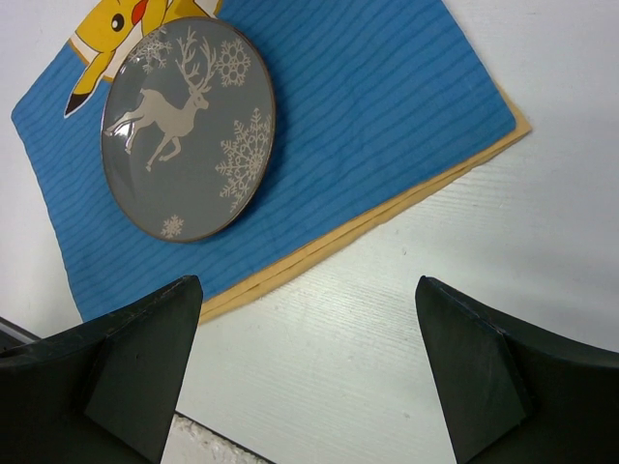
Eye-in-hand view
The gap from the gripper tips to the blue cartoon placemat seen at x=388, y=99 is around 20.0 cm.
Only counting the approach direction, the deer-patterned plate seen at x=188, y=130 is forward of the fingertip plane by 23.7 cm.
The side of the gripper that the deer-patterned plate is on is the left.
